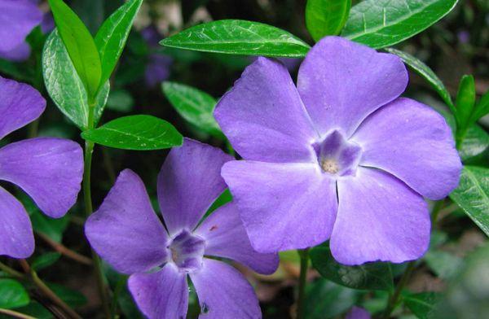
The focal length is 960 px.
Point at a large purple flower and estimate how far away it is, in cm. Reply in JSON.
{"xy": [337, 154], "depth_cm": 12.9}
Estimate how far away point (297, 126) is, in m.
0.123
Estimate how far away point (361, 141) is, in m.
0.127
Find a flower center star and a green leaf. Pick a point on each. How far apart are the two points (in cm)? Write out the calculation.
Flower center star: pixel (337, 155), depth ≈ 12.9 cm
Green leaf: pixel (238, 39), depth ≈ 12.8 cm
Difference across the image ≈ 2.0 cm
Depth difference = 12.9 - 12.8 = 0.1 cm
Total distance = sqrt(difference across the image^2 + depth difference^2) = sqrt(2.0^2 + 0.1^2) = 2.0 cm
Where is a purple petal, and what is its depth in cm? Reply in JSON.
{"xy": [282, 203], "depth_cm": 11.6}
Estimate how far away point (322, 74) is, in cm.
12.1
